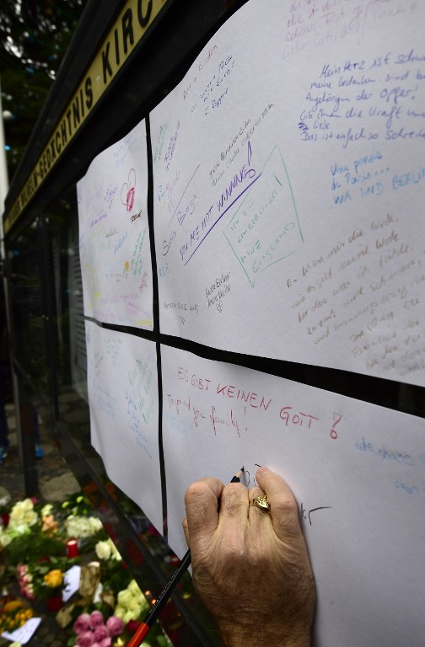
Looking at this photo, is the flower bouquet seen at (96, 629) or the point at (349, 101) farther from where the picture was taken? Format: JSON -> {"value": "flower bouquet seen at (96, 629)"}
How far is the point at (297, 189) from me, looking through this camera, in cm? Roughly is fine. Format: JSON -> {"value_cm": 74}
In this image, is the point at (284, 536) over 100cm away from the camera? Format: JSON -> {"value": false}
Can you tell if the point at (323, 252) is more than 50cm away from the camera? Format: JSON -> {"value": true}
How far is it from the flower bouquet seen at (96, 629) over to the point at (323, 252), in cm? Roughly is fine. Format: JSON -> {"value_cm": 193}
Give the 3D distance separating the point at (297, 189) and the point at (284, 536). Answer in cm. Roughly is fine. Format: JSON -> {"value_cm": 57}
